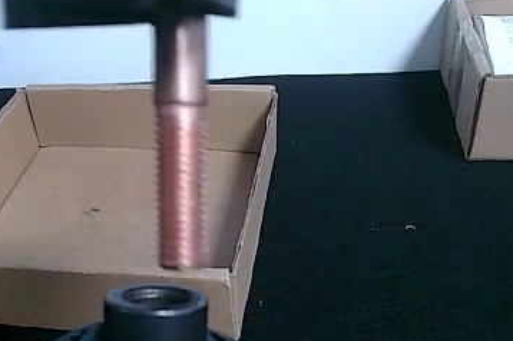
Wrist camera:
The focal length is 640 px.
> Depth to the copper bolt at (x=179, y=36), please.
10.8cm
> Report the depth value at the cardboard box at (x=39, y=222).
35.8cm
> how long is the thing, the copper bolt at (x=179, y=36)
4.4cm
